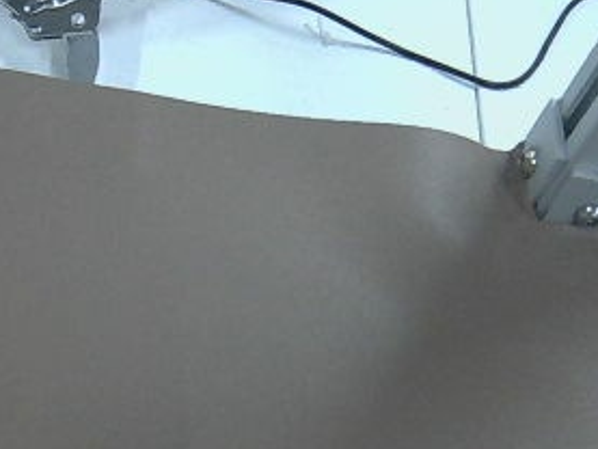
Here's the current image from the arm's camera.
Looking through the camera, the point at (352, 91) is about 52 centimetres away.
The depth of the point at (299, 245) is 30 centimetres.
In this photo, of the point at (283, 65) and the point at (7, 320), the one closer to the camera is the point at (7, 320).
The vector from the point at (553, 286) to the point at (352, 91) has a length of 22 centimetres.
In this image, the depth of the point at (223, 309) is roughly 28 centimetres.
